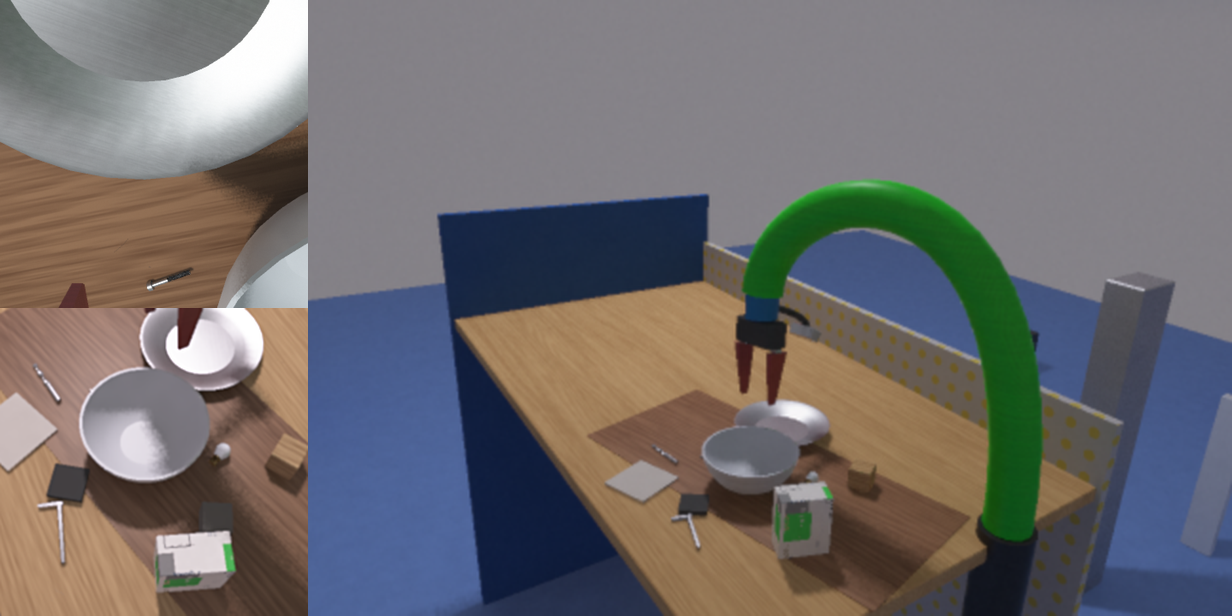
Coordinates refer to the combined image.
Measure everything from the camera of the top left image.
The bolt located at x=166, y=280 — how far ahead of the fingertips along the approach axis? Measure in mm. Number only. 100
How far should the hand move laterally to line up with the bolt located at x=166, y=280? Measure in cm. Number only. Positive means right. -2.4
